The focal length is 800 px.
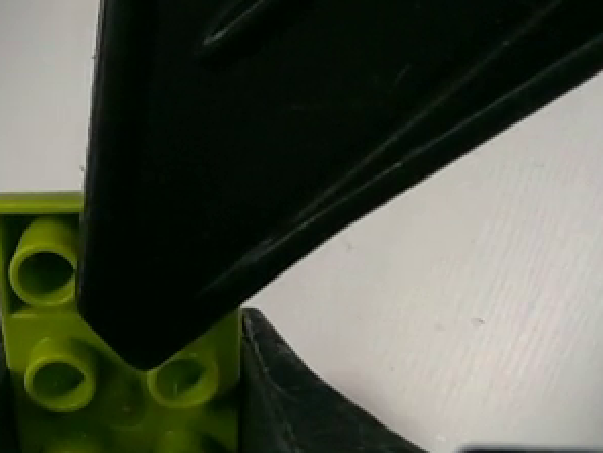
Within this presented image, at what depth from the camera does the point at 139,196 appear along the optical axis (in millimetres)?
83

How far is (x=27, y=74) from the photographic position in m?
0.481

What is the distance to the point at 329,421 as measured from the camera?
0.304 feet

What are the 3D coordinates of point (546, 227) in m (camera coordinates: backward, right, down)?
(-0.372, 0.105, 0.000)

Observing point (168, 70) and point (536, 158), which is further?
point (536, 158)

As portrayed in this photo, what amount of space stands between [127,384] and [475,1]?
72 mm

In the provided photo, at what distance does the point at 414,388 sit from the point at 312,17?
0.291m

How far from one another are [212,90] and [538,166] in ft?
1.072

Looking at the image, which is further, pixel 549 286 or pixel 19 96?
pixel 19 96

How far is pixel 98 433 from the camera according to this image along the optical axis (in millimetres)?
120

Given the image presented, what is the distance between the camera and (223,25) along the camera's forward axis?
7.8 cm

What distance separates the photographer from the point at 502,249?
372 mm

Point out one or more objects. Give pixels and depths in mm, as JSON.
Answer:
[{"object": "lime green lego", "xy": [37, 343], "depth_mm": 112}]

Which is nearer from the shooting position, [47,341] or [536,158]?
[47,341]

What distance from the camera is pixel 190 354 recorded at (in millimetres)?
113

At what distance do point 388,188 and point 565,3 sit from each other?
0.95 inches

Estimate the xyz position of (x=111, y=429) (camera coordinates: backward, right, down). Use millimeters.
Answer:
(-120, -29, 31)

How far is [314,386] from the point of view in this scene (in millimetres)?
105
